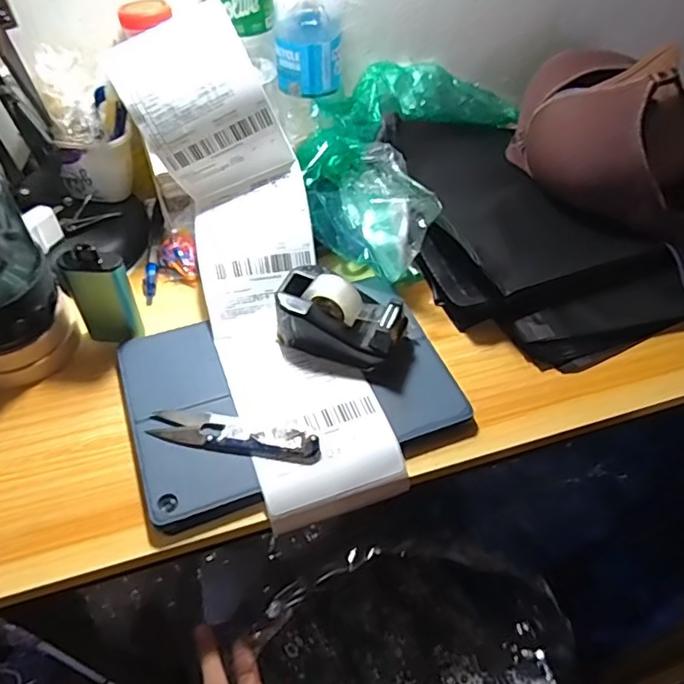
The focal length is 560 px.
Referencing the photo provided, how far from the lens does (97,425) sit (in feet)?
1.346

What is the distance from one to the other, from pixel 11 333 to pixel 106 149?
182 mm

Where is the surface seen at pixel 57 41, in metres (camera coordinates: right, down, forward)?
(-0.238, -0.252, 0.454)

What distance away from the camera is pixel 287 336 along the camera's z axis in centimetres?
44.7

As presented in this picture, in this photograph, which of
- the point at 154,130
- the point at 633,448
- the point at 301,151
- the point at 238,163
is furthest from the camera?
the point at 633,448

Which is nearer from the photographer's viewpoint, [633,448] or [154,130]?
[154,130]

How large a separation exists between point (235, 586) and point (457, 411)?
0.284 m

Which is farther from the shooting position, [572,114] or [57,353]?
[572,114]

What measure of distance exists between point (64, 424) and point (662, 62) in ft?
1.865

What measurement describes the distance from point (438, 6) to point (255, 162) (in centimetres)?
25.2

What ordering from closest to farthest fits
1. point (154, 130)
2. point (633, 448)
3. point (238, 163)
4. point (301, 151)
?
point (154, 130) < point (238, 163) < point (301, 151) < point (633, 448)

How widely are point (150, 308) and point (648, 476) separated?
0.634 meters

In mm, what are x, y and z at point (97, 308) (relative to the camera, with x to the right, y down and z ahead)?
(-189, -26, 424)

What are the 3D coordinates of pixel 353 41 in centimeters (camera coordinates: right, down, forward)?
(1.1, -30.0, 54.8)

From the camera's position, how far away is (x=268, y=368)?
1.426 feet

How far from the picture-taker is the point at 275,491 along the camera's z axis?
37.4cm

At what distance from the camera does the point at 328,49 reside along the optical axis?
47.8cm

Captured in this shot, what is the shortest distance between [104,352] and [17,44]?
0.265 metres

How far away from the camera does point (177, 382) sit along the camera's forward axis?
0.416 meters

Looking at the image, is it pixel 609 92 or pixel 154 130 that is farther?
pixel 609 92

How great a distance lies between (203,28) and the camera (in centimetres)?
41.9

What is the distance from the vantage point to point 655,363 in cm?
47.4

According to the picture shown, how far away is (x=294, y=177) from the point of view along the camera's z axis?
0.483 meters
